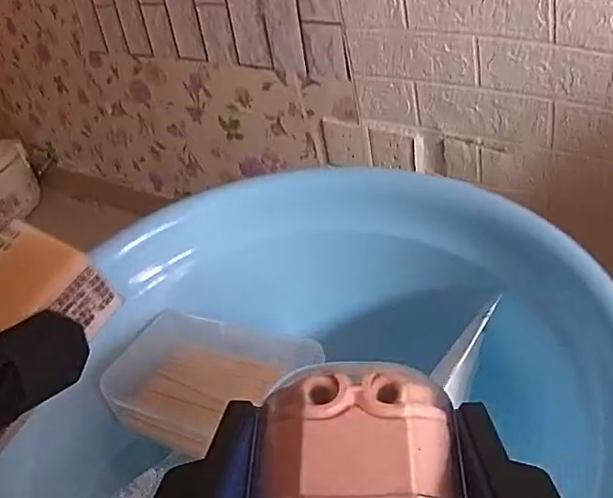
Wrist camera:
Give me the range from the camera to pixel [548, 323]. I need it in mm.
208 mm.
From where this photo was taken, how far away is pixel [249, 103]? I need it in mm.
990 mm.
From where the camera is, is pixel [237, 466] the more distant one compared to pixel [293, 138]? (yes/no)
No.
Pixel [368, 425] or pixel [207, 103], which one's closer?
Pixel [368, 425].
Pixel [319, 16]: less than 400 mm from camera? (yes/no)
No.
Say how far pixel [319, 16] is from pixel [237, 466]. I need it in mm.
787 mm.
